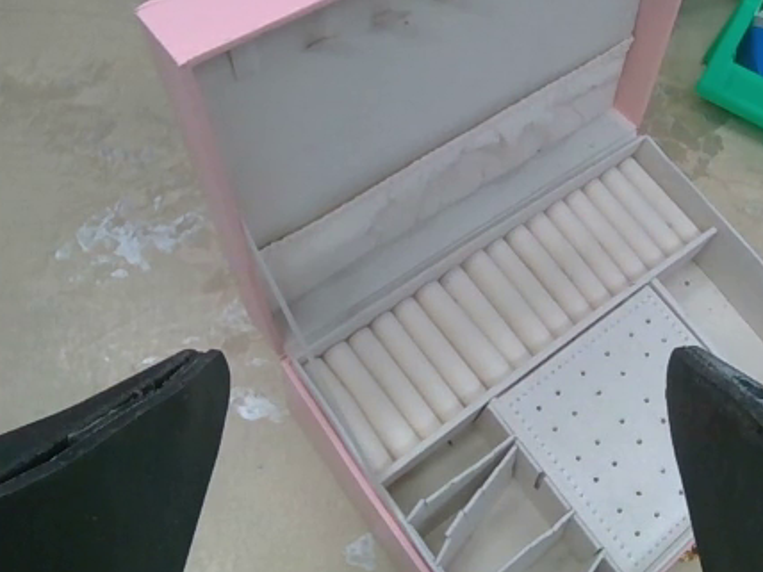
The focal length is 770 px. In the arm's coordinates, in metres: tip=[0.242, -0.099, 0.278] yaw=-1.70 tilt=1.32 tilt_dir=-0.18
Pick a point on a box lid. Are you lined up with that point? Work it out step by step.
Box lid: pixel (359, 50)
Spot straight below the gripper: (376, 509)
Error right in the picture ≈ -0.023 m
Error up in the picture ≈ 0.130 m
Picture right, in the arm's axes = (cos(yaw), sin(yaw)) = (cos(-1.70), sin(-1.70)) = (-0.129, -0.992)
Picture up, in the arm's axes = (-sin(yaw), cos(yaw)) = (0.992, -0.129)
Move = error right * picture right + error up * picture up = -0.023 * (-0.129, -0.992) + 0.130 * (0.992, -0.129) = (0.132, 0.006) m
New position = tip + move = (0.242, -0.099) + (0.132, 0.006) = (0.374, -0.093) m
Distance to move = sqrt(0.132^2 + 0.006^2) = 0.132 m
Lined up (within 0.02 m)? 0.132 >= 0.02, so no
